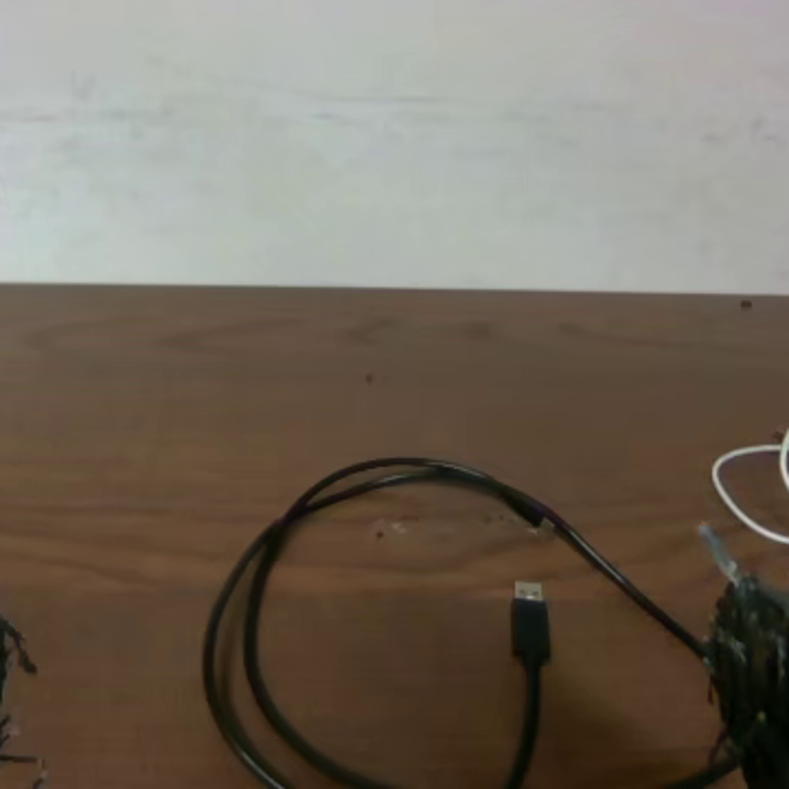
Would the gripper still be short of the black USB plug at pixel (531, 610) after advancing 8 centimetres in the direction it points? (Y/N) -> Y
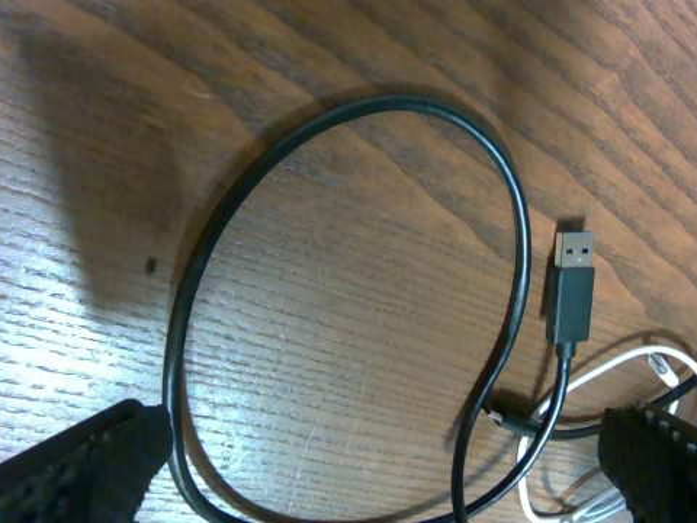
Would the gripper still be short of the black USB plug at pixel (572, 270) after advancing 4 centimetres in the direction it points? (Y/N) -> Y
